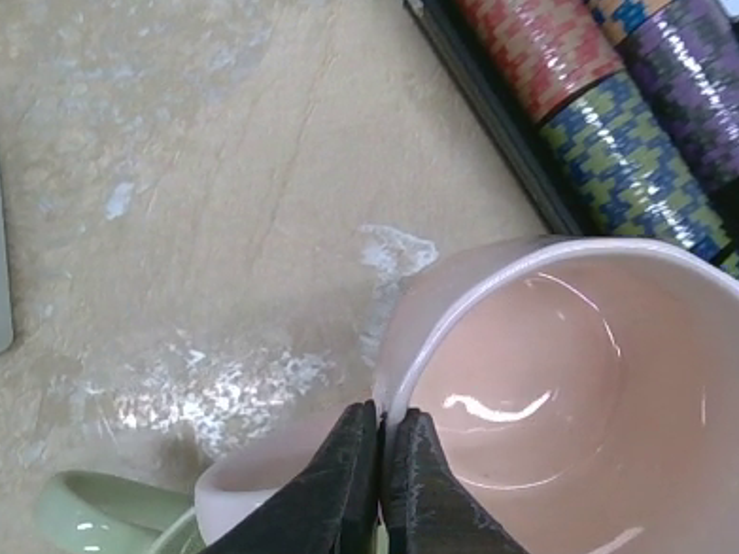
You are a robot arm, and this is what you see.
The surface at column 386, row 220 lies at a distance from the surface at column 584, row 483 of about 14.2 centimetres.
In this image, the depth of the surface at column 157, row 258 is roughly 30.0 centimetres.
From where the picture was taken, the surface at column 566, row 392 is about 20.4 centimetres away.
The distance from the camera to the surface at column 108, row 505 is 21.7 centimetres.
